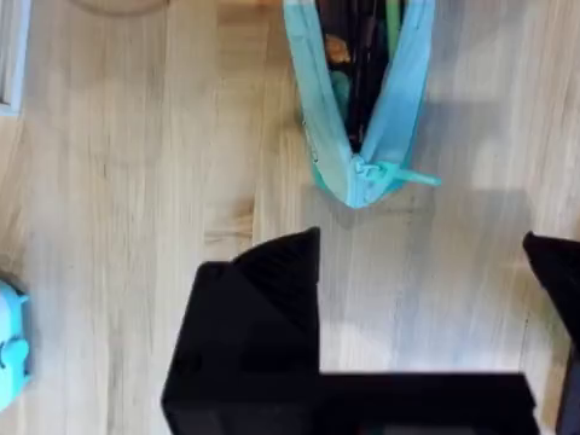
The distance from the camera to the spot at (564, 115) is 34.5 centimetres.
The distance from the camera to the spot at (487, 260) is 37.1 centimetres.
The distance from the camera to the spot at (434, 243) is 37.8 centimetres.
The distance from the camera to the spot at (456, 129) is 36.3 centimetres.
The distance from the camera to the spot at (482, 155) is 36.1 centimetres.
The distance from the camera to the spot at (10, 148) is 44.6 centimetres.
